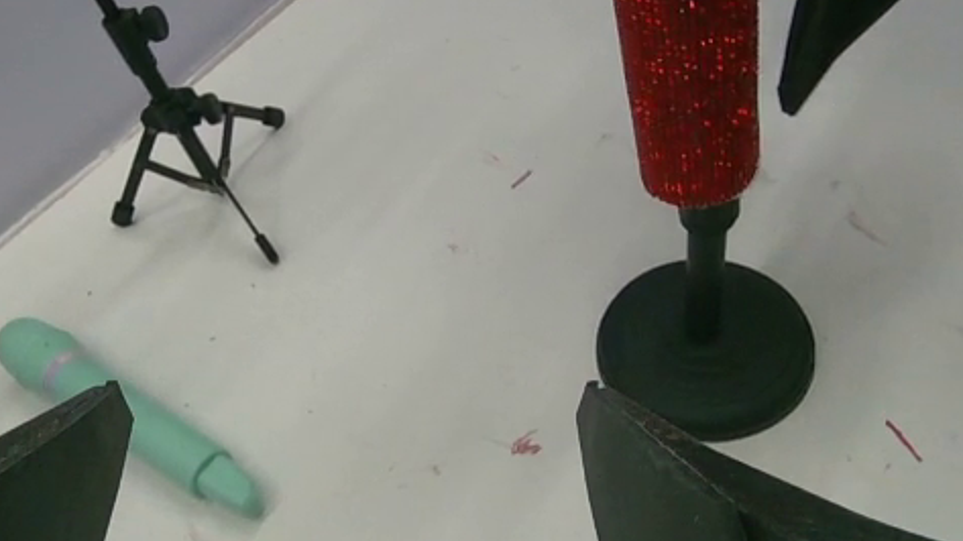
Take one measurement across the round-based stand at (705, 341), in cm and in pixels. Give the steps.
Actual span ≈ 10.9 cm
Endpoints: (621, 291), (800, 399)
Apparent span = √((800 − 621)² + (399 − 291)²) = 209 px
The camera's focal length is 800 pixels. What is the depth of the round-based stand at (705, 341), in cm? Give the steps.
Distance = focal length × actual span ÷ apparent span = 800 × 10.9 ÷ 209 = 41.7 cm
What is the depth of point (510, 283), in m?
0.496
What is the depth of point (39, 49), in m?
0.648
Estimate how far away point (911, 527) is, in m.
0.352
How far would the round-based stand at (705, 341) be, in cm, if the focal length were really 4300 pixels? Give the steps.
Distance = focal length × actual span ÷ apparent span = 4300 × 10.9 ÷ 209 = 224.3 cm
